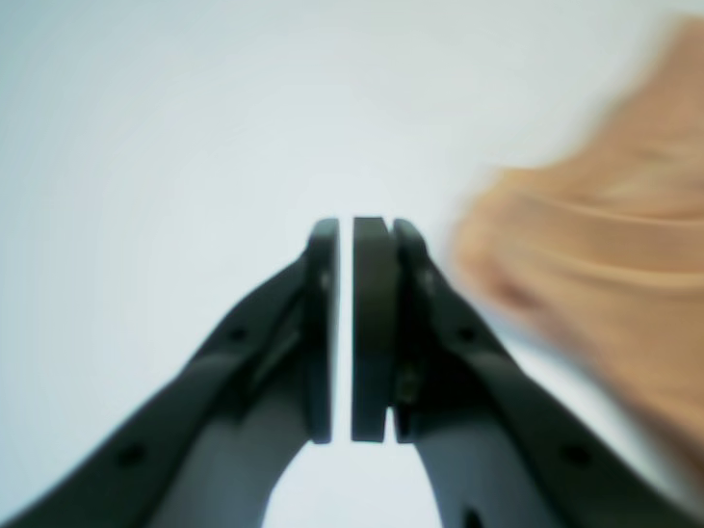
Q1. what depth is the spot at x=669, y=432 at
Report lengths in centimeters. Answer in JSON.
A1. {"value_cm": 21.0}

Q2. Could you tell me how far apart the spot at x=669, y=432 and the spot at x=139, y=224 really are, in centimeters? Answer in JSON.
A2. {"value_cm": 28.0}

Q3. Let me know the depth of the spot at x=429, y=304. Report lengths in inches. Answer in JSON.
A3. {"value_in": 3.5}

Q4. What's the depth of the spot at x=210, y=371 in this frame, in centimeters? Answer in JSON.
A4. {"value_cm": 7.5}

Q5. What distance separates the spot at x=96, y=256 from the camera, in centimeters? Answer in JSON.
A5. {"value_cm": 29.4}

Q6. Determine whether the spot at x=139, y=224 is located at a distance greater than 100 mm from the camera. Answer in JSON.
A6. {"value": true}

